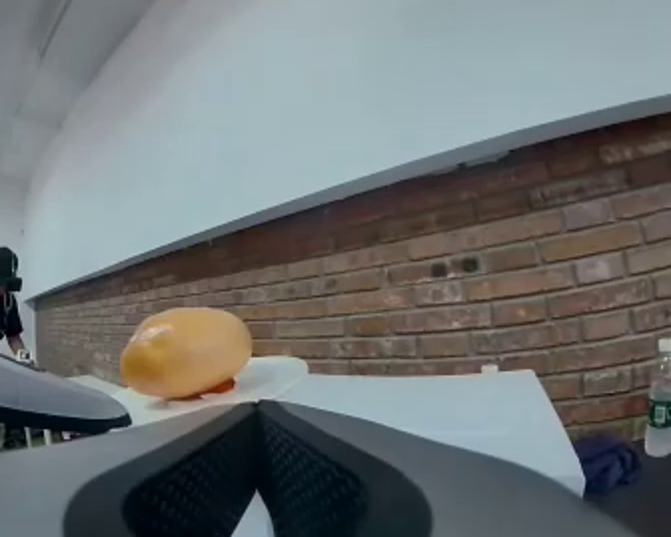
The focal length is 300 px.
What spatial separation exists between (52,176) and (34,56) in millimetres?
1114

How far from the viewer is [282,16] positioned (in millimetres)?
798

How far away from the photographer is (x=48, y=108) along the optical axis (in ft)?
5.583

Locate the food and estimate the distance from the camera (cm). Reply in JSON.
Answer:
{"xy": [186, 350], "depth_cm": 16.8}

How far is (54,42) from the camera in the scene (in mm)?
1193

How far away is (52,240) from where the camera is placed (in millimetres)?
1758

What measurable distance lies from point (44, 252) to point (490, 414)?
10.328 ft

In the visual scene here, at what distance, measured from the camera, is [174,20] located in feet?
3.616

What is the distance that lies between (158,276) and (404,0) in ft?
4.563

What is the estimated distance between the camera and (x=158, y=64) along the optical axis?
112.6 cm

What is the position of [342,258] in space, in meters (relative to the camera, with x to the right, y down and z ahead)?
(0.020, -0.028, 0.844)

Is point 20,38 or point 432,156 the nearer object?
point 432,156

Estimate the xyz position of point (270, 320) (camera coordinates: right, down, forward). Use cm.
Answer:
(-20.4, 16.9, 94.0)

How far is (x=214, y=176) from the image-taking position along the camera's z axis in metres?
0.895

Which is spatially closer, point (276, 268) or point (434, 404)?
point (434, 404)

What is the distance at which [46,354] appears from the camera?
2176mm

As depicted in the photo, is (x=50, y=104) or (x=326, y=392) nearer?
(x=326, y=392)

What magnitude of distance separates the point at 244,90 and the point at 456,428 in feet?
3.336
